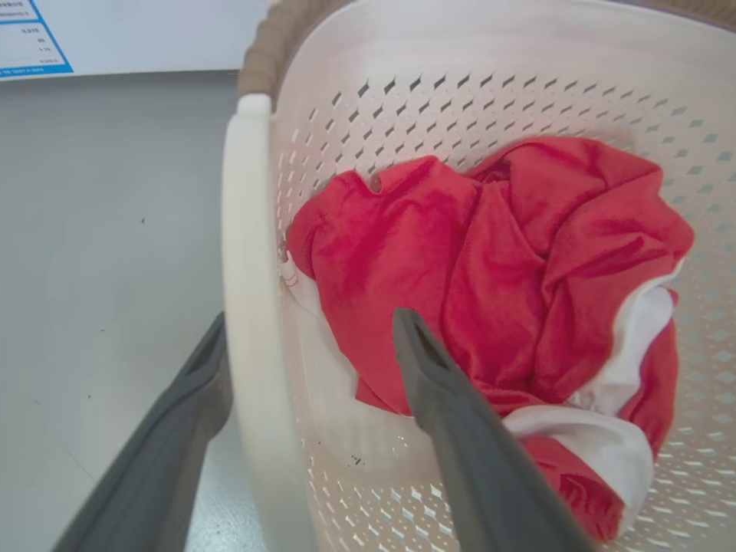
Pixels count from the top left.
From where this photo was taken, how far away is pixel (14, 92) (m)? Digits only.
0.187
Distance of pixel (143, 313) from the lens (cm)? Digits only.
19.4
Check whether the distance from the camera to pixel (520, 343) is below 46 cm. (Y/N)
Y.
